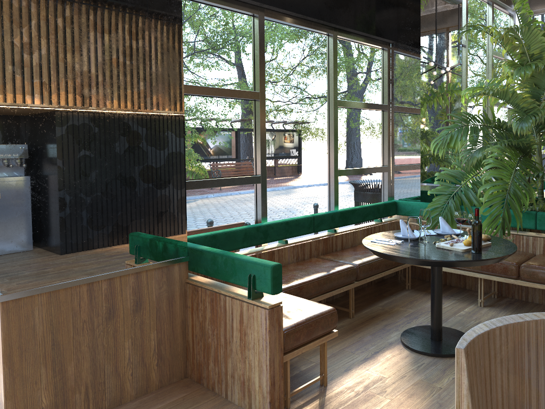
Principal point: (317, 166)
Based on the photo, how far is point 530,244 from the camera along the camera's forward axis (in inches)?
172

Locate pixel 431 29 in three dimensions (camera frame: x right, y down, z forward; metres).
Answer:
(1.28, -1.55, 5.32)

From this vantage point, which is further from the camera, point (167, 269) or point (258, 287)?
point (167, 269)

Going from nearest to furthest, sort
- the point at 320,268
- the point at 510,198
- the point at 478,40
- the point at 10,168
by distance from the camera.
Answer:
1. the point at 10,168
2. the point at 320,268
3. the point at 510,198
4. the point at 478,40

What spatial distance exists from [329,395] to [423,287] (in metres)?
2.32

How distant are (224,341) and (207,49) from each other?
2122 mm

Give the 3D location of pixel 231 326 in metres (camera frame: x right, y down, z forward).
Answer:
(-0.49, 0.91, 2.71)

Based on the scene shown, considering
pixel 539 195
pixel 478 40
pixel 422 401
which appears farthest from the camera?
pixel 478 40

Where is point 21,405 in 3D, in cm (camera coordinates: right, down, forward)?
(-146, 117, 233)

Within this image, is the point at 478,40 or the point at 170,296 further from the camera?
the point at 478,40

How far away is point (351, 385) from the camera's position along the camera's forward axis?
2.91m

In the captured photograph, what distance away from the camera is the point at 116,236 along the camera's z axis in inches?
105

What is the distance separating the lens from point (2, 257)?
2256 millimetres

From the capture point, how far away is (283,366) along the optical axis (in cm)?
258

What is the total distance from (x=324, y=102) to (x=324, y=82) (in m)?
0.20

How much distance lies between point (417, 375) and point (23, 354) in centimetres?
224

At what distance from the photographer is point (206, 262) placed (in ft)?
9.51

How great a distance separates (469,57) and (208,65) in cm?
475

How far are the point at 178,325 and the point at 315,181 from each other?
2.00 m

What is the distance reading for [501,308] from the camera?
13.9 ft

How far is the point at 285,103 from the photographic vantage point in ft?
14.0

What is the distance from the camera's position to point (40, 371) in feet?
7.85

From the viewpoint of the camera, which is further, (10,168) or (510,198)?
(510,198)
